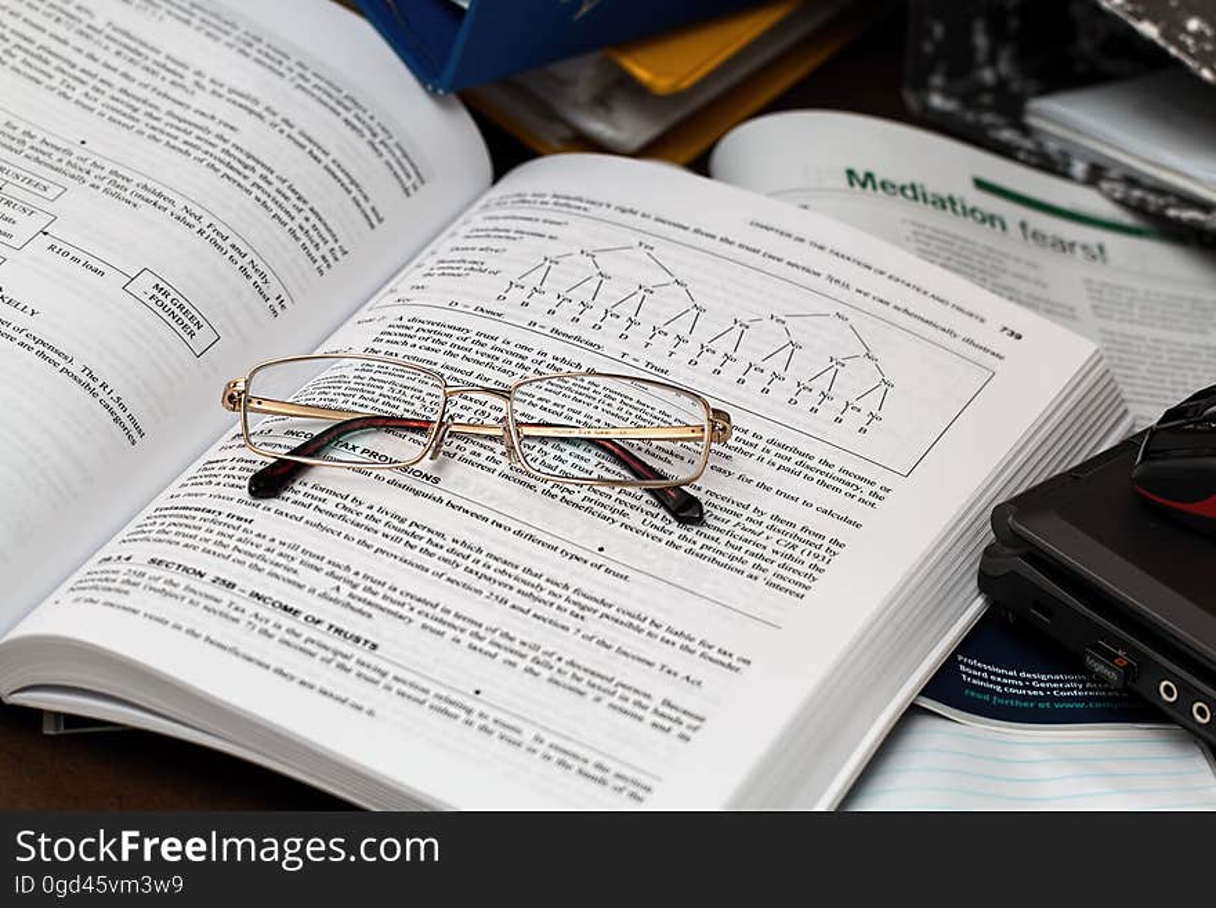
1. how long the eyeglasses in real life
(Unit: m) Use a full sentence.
In real life, the eyeglasses is about 0.134 m long.
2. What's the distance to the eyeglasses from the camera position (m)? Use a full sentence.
The camera is separated from the eyeglasses by 0.544 m.
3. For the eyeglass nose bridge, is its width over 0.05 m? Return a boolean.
false
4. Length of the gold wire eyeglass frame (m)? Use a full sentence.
Physically, the gold wire eyeglass frame is about 0.134 m in length.
